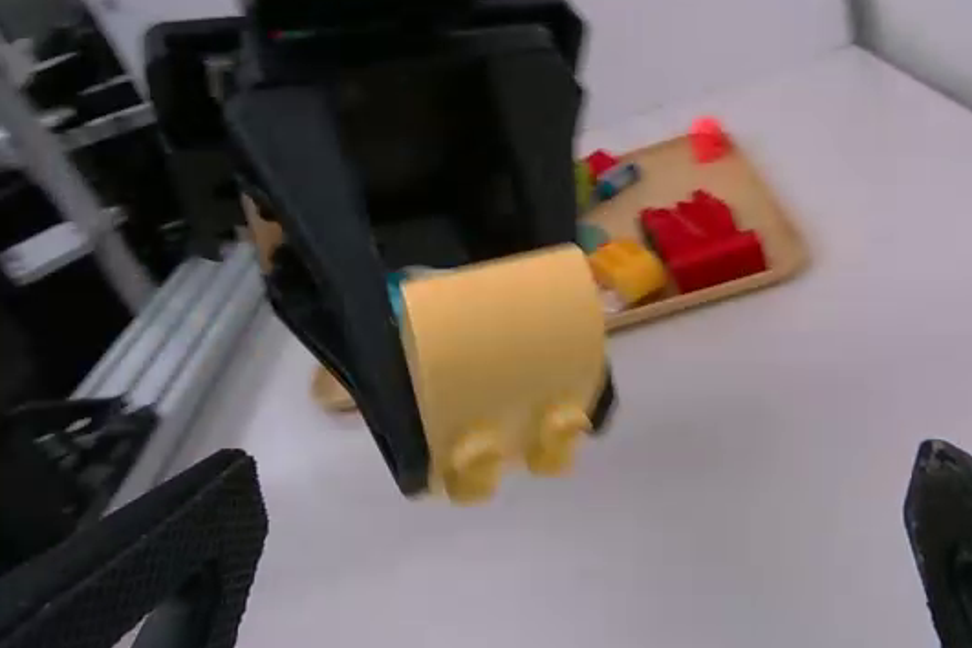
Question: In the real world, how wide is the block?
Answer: 0.033 m

